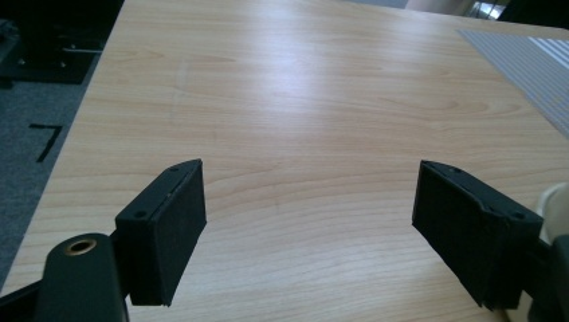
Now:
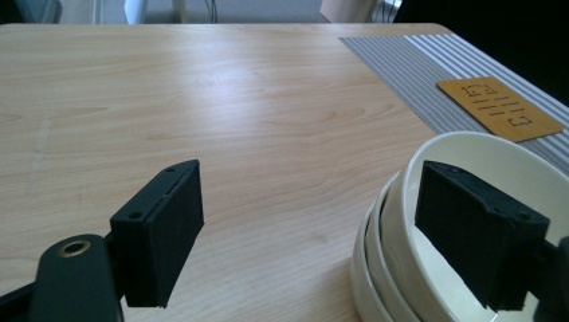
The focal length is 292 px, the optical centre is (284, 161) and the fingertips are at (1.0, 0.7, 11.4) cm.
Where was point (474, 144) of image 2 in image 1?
out of view
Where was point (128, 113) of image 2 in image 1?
[254, 68]
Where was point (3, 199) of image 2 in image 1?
[152, 123]
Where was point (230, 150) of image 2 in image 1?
[351, 120]
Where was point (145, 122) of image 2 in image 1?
[270, 79]
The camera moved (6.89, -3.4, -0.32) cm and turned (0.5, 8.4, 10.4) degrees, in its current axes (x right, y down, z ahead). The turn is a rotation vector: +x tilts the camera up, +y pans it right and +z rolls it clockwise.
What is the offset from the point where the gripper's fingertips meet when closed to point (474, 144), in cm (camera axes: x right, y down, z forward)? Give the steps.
Match in image 1: out of view, so can't triangulate
Depth ~ 16.7 cm
Right of the camera = (x - centre x) * depth / focal length = (474 - 284) * 16.7 / 292 = 10.9 cm
Down from the camera = (y - centre y) * depth / focal length = (144 - 161) * 16.7 / 292 = -1.0 cm
From the fingertips = (right, down, depth) - fingertips = (10.9, -1.0, 16.7) - (1.0, 0.7, 11.4) = (9.9, -1.7, 5.3) cm
Would closing now pinch that exact spot? no
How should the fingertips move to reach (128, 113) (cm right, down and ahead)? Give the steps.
Match in image 1: (254, 68)
Lens distortion: small
Without the rotation = (254, 68) rotated by (-0.5, -8.4, -10.4) degrees = (193, 79)
Shift in x = 193 - 128 = 65 px
Pixels from centre = 193 - 284 = -91 px
Depth = (focal length * move right - pixels from centre * move ahead) / shift = (292 * 6.89 - (-91) * (-0.32)) / 65 = (2011.88 - 29.12) / 65 = 1982.76 / 65 = 30.5 cm
Right of the camera ~ -16.5 cm
Down from the camera ~ -5.0 cm
From the fingertips = (right, down, depth) - fingertips = (-16.5, -5.0, 30.5) - (1.0, 0.7, 11.4) = (-17.5, -5.7, 19.1) cm
Would closing now pinch that exact spot? no
